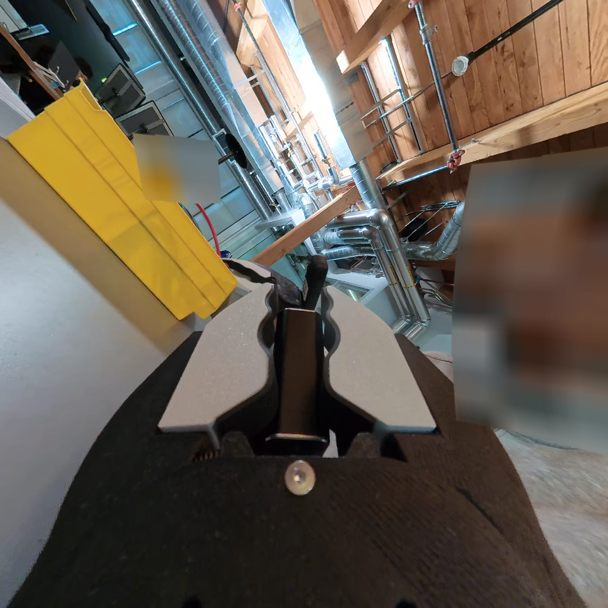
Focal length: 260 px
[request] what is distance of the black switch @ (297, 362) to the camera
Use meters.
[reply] Roughly 0.109 m.
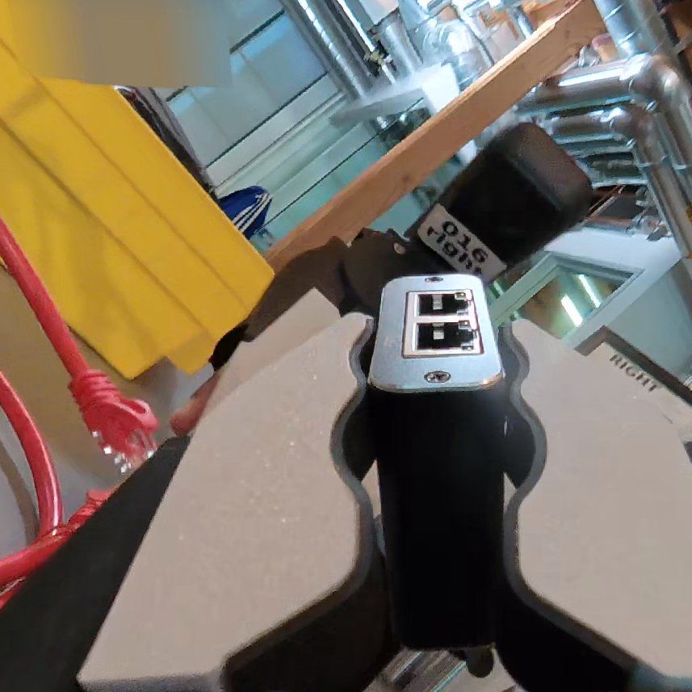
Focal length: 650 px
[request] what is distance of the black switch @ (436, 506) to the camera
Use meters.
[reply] Roughly 0.115 m.
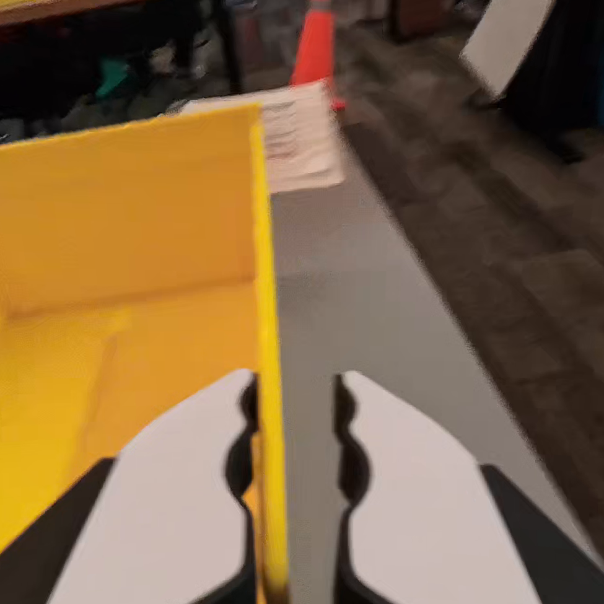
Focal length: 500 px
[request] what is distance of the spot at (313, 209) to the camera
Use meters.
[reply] Roughly 0.429 m.
